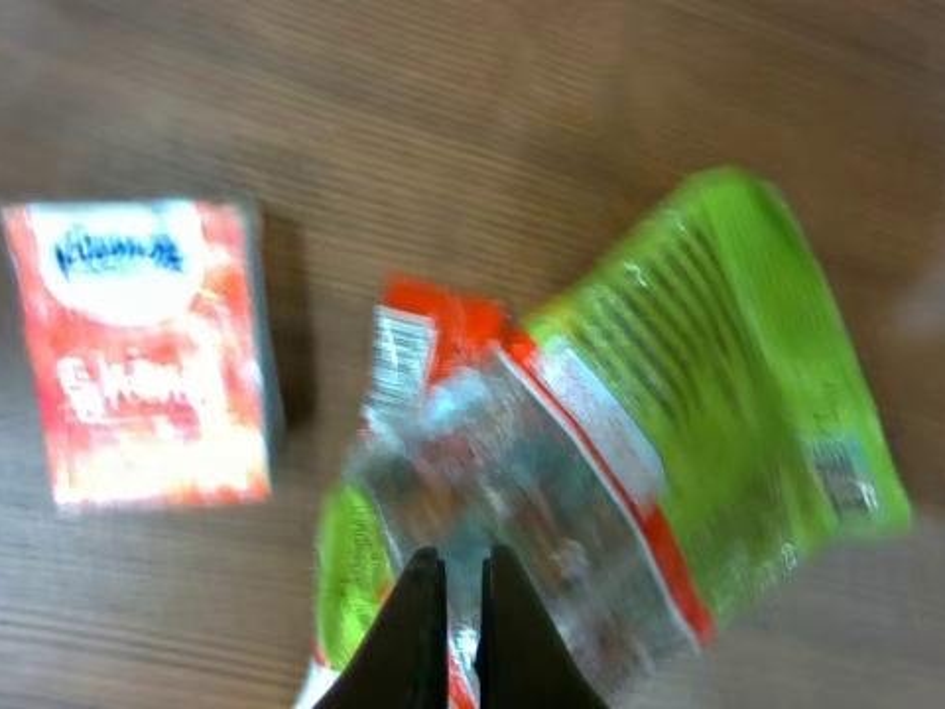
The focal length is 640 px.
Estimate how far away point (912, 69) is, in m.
0.19
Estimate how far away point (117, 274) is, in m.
0.14
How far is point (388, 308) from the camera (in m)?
0.18
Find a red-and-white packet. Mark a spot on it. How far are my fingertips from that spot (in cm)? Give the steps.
Where the fingertips would meet: pixel (462, 581), depth ≈ 9.5 cm
Red-and-white packet: pixel (136, 268), depth ≈ 14.5 cm
Forward = object depth - fingertip depth = 14.5 - 9.5 = 5.0 cm
Right of the fingertips ≈ -7.5 cm
Down from the fingertips ≈ -5.4 cm
Straight-line distance = √(forward² + right² + down²) = √(5.0² + (-7.5)² + (-5.4)²) = 10.5 cm
